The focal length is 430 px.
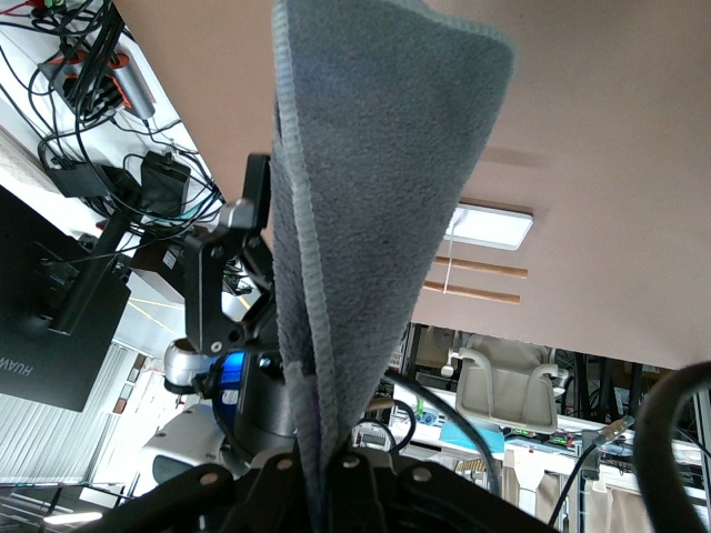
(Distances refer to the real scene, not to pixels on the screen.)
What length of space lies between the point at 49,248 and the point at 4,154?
196 millimetres

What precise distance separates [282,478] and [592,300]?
0.882 m

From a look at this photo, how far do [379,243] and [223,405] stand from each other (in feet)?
0.761

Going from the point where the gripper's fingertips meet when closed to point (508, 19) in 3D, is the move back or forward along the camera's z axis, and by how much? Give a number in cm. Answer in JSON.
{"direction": "forward", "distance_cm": 26.1}

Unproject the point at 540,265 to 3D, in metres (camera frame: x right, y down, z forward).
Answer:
(0.336, -0.004, 0.791)

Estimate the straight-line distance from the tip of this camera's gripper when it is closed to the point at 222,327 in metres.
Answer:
0.161

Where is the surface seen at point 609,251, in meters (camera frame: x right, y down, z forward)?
(0.413, -0.028, 0.703)

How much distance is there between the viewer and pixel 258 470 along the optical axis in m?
0.121

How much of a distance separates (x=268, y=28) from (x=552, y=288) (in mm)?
679

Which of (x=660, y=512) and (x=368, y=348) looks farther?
(x=368, y=348)

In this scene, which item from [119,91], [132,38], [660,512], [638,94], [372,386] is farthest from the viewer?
[119,91]

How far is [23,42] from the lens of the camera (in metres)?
0.609

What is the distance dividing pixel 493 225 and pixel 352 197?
0.618 metres

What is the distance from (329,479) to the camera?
0.111m

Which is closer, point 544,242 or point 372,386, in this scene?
point 372,386

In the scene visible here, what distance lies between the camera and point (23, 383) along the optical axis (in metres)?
0.871

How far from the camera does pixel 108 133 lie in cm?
75.7

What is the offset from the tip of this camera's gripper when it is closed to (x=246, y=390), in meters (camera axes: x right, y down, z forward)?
(-0.068, 0.026, 0.138)

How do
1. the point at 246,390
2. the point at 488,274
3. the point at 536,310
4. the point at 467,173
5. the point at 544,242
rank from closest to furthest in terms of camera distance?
1. the point at 467,173
2. the point at 246,390
3. the point at 544,242
4. the point at 488,274
5. the point at 536,310

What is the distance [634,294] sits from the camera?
0.792m

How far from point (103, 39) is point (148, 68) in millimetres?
75

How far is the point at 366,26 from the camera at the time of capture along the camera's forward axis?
0.159m

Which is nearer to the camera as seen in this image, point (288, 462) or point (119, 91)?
point (288, 462)

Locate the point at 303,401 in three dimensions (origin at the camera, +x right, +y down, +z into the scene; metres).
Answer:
(-0.015, 0.038, 0.122)

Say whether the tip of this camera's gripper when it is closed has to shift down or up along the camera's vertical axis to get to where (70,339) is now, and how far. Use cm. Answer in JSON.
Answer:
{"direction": "down", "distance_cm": 10.3}

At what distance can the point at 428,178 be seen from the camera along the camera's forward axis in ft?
0.512

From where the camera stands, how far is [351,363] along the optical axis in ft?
0.434
